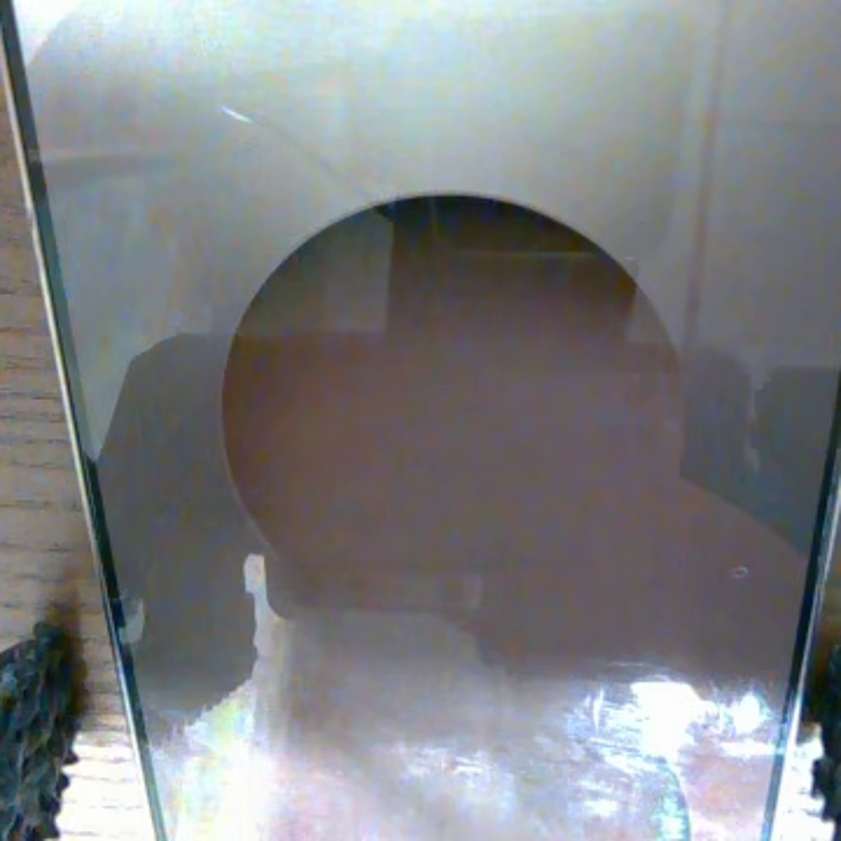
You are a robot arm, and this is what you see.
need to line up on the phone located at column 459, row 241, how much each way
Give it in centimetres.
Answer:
0 cm to the right; 6 cm up
